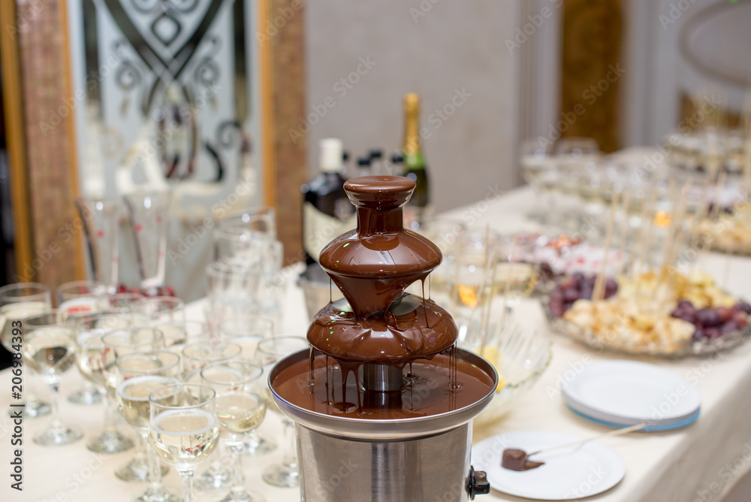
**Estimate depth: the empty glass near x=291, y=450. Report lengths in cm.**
Approx. 133.7 centimeters

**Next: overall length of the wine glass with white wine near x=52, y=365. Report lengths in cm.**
Approx. 15.9 centimeters

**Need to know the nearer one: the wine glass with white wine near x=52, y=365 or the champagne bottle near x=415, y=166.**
The wine glass with white wine

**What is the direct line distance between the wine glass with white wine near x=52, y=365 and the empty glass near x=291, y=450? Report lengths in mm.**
Approx. 306 millimeters

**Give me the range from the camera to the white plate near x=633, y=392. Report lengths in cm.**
Approx. 152.1 centimeters

